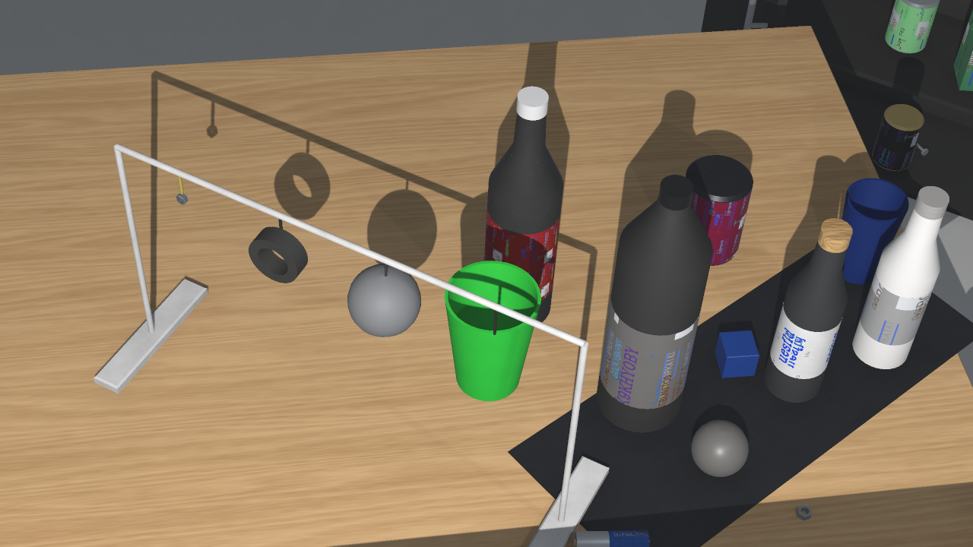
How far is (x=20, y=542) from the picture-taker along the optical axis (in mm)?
1468

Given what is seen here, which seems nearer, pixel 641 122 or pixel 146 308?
pixel 146 308

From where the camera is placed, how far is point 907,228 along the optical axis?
1536 millimetres

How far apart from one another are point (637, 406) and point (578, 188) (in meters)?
0.361

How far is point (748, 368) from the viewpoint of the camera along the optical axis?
5.345ft

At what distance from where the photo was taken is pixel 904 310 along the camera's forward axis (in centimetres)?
158.2

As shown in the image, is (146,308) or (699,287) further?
(146,308)

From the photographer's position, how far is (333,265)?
1.724 metres

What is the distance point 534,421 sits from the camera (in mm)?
1589

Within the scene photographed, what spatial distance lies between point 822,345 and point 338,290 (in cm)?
52.5

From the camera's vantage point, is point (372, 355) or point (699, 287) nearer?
point (699, 287)

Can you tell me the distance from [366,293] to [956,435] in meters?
0.655

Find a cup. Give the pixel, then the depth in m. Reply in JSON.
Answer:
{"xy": [483, 350], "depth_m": 1.372}

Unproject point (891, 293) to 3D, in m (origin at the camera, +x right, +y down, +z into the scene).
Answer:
(0.413, 0.021, 1.573)

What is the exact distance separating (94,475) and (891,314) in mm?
824

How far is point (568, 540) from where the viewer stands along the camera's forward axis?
4.888 feet

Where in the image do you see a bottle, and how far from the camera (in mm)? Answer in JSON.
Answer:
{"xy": [902, 286], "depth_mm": 1558}

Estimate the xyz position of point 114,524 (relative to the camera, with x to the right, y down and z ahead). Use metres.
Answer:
(-0.359, 0.242, 1.485)

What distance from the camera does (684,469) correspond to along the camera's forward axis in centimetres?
155.4
